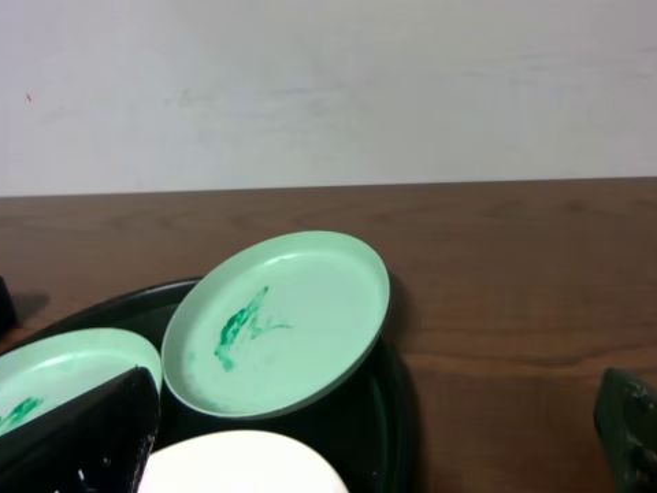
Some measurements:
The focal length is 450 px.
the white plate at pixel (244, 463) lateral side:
Left.
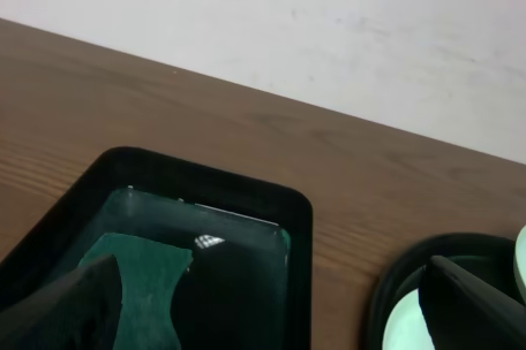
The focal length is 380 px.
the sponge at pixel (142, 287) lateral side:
Left.
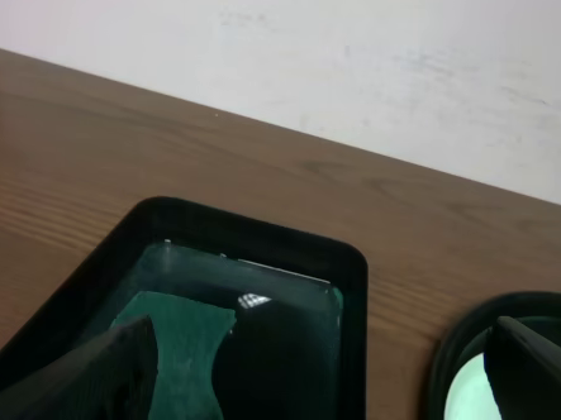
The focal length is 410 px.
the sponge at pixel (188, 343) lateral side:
Left.
